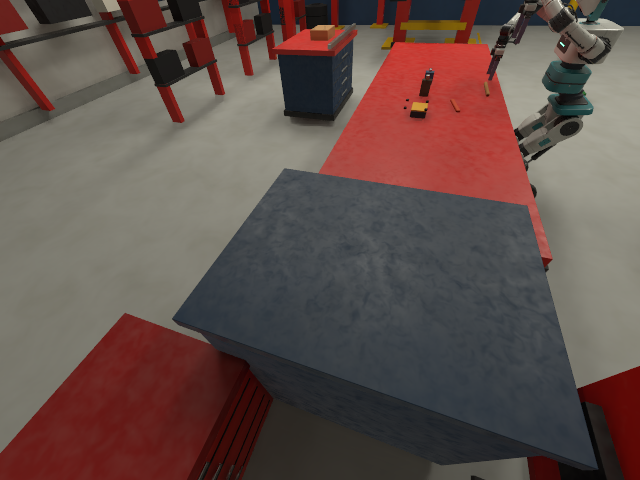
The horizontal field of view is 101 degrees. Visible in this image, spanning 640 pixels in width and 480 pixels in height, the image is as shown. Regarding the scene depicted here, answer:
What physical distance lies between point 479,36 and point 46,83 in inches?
335.83

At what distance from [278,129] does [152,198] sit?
174.8 centimetres

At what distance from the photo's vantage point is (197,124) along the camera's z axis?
3.668 meters

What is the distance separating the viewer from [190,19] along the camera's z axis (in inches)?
133.55

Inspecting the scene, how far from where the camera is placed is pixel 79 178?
2882 millimetres

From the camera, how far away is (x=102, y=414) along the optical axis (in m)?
0.784

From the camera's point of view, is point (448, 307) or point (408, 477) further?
point (408, 477)

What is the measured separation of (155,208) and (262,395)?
6.861 feet

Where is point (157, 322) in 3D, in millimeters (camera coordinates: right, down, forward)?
(-1048, 532, 1690)

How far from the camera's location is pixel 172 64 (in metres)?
3.292

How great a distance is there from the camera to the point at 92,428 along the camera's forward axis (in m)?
0.761

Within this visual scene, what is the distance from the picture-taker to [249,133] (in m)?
3.407

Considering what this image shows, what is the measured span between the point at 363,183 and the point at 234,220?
1557 mm

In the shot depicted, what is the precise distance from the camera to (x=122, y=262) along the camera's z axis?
2.043m

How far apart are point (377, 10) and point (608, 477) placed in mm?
9816

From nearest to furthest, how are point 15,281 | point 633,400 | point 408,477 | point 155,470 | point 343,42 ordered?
point 633,400, point 155,470, point 408,477, point 15,281, point 343,42

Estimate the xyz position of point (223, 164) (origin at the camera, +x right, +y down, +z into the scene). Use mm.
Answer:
(-1079, -844, 2931)

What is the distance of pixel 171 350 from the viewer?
0.902m

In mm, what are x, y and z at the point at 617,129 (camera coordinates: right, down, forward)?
(3431, -1275, 3023)

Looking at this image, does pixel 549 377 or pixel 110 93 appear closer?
pixel 549 377

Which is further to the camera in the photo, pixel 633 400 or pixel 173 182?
pixel 173 182

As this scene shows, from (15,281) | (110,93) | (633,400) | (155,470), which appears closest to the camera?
(633,400)

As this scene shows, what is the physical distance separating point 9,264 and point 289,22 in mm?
6111
